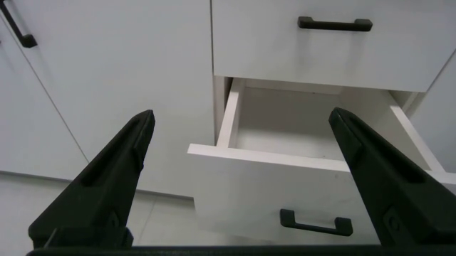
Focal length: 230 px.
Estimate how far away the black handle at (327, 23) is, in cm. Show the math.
True span ~ 10.4 cm
Edge pixels: (297, 22), (372, 25)
Apparent span = sqrt((372 - 297)**2 + (25 - 22)**2) = 75 px
Depth = focal length * true span / apparent span = 230 * 10.4 / 75 = 31.9 cm
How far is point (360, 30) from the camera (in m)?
0.33
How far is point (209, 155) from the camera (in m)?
0.29
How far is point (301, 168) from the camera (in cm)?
28.6
